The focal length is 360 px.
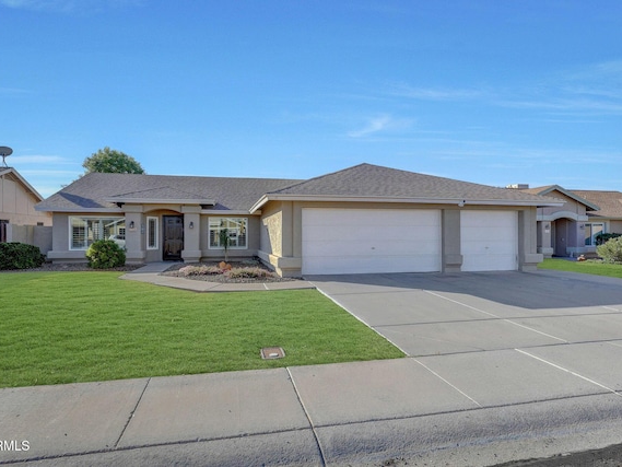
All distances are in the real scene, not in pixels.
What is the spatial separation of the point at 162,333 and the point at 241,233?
13.3 meters

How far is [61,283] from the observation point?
35.7 feet

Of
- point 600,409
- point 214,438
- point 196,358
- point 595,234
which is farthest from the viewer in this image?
point 595,234

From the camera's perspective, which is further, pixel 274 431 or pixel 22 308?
pixel 22 308

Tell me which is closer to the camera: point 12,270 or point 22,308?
point 22,308

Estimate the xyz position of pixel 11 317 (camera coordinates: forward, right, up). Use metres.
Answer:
(6.57, -5.56, -1.56)

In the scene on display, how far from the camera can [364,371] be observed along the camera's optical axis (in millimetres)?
4423

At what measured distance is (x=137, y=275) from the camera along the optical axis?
42.0 ft

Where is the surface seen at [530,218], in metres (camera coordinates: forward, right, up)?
(14.90, 8.84, 0.61)

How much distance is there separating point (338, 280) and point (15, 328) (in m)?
8.29

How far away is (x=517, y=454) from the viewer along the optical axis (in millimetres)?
3047

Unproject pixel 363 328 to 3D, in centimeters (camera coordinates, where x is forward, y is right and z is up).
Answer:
(622, 89, -163)

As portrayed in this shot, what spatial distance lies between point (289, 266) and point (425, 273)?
520 centimetres

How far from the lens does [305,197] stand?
1227 cm

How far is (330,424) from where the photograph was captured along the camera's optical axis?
3242 millimetres

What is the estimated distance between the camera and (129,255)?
1645 centimetres

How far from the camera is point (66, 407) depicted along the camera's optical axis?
134 inches

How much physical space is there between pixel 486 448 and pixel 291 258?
31.2 ft

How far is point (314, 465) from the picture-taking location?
2808mm

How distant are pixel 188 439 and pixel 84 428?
37.4 inches

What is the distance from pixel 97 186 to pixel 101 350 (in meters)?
17.9

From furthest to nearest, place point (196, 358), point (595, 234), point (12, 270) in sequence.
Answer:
1. point (595, 234)
2. point (12, 270)
3. point (196, 358)
